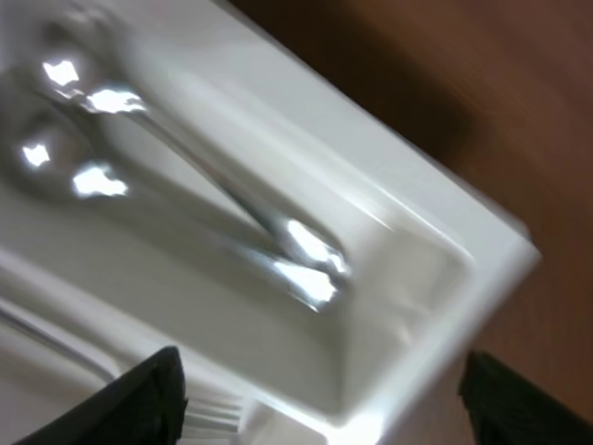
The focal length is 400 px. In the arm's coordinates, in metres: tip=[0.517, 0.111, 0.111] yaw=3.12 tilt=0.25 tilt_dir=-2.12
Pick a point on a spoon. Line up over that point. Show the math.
Spoon: pixel (38, 135)
Going straight down, the gripper lands at: (294, 242)
Error right in the picture ~ -0.117 m
Error up in the picture ~ 0.054 m
Picture right, in the arm's axes = (cos(yaw), sin(yaw)) = (cos(3.12), sin(3.12)) = (-1.000, 0.022)
Picture up, in the arm's axes = (-sin(yaw), cos(yaw)) = (-0.022, -1.000)
Move = error right * picture right + error up * picture up = -0.117 * (-1.000, 0.022) + 0.054 * (-0.022, -1.000) = (0.116, -0.057) m
New position = tip + move = (0.517, 0.111) + (0.116, -0.057) = (0.633, 0.054) m
Distance to move = sqrt(0.116**2 + (-0.057)**2) = 0.129 m
Already lined up (within 0.02 m)? 0.129 >= 0.02, so no
